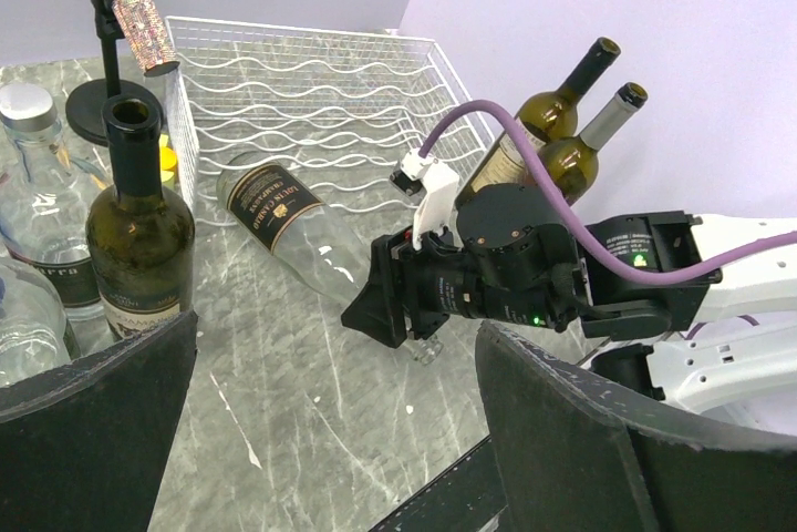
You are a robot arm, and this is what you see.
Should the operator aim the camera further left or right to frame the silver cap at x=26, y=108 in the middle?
left

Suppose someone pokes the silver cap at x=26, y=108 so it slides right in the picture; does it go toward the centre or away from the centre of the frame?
toward the centre

